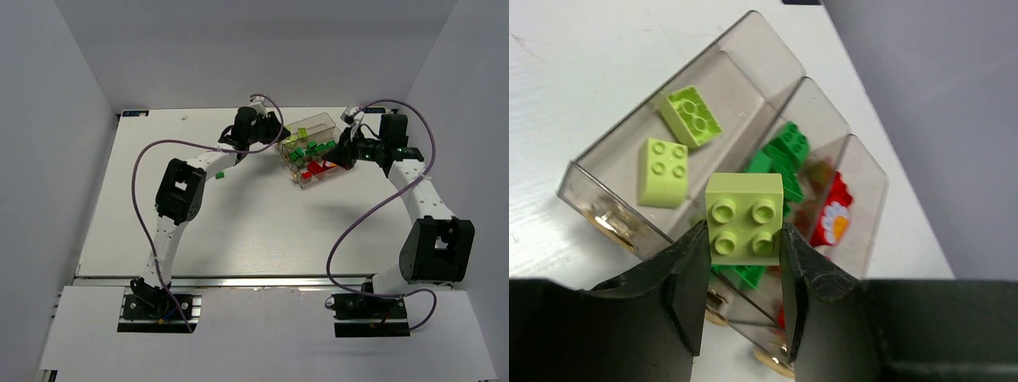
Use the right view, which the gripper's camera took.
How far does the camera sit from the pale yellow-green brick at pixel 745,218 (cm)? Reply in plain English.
Approximately 13.3 cm.
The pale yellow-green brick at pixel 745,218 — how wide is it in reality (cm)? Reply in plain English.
Best guess: 3.2 cm.
